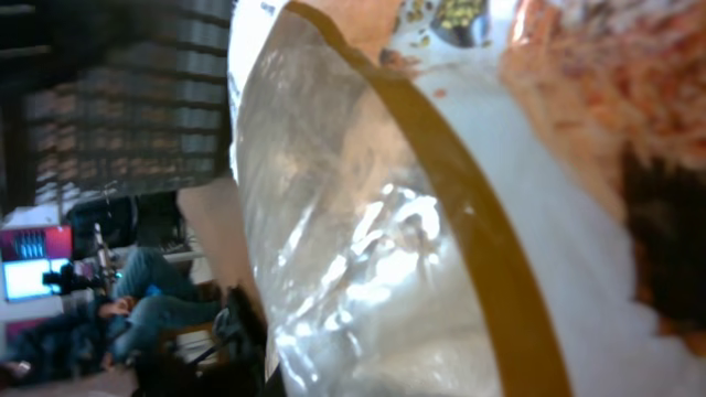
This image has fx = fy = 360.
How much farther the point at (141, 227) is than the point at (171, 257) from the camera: 68.5 cm.
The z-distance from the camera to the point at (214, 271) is 65.3 cm.
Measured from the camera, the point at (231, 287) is 58.1 cm away.
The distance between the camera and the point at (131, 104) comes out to 42.6 cm.
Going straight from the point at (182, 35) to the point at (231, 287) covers 37.4 cm.
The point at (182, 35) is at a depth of 42.8 cm.
